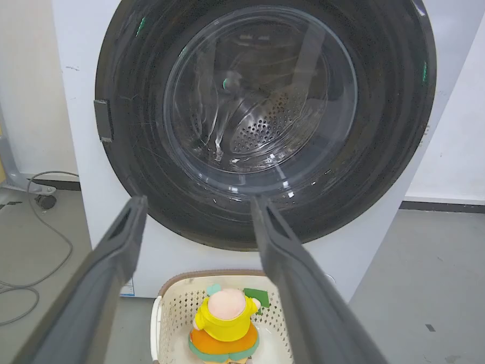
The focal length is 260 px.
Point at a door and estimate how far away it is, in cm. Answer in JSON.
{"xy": [391, 134], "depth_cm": 40.1}
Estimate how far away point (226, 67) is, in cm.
42.2
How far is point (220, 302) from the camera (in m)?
0.514
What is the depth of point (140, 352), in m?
0.566
